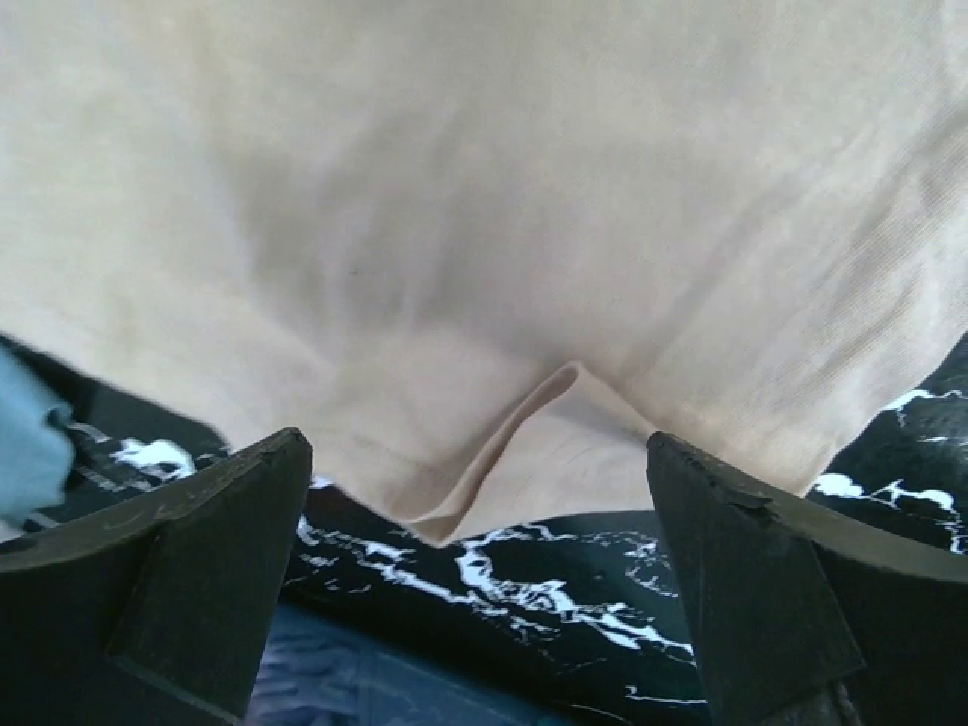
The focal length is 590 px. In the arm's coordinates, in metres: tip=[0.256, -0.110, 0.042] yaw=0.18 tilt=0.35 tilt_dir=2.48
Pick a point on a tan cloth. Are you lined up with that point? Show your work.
Tan cloth: at (341, 220)
Where the gripper would land: (504, 378)
Offset right in the image: about -0.045 m
Offset up in the image: about 0.044 m
Image right, in the arm's axes = (cos(yaw), sin(yaw)) = (cos(0.18), sin(0.18)) = (0.984, 0.179)
Image up, in the arm's axes = (-sin(yaw), cos(yaw)) = (-0.179, 0.984)
Move = offset right * image right + offset up * image up = -0.045 * (0.984, 0.179) + 0.044 * (-0.179, 0.984) = (-0.052, 0.035) m
New position = tip + move = (0.256, -0.110) + (-0.052, 0.035) = (0.204, -0.075) m
Length of the move = sqrt((-0.052)^2 + 0.035^2) = 0.063 m
Lined up (within 0.02 m)? 0.063 >= 0.02, so no
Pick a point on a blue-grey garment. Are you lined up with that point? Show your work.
Blue-grey garment: at (35, 445)
Where the gripper would land: (504, 378)
Offset right in the image: about -0.197 m
Offset up in the image: about -0.069 m
Image right, in the arm's axes = (cos(yaw), sin(yaw)) = (cos(0.18), sin(0.18)) = (0.984, 0.179)
Image up, in the arm's axes = (-sin(yaw), cos(yaw)) = (-0.179, 0.984)
Move = offset right * image right + offset up * image up = -0.197 * (0.984, 0.179) + (-0.069) * (-0.179, 0.984) = (-0.181, -0.103) m
New position = tip + move = (0.256, -0.110) + (-0.181, -0.103) = (0.075, -0.213) m
Length of the move = sqrt((-0.181)^2 + (-0.103)^2) = 0.208 m
Lined up (within 0.02 m)? 0.208 >= 0.02, so no
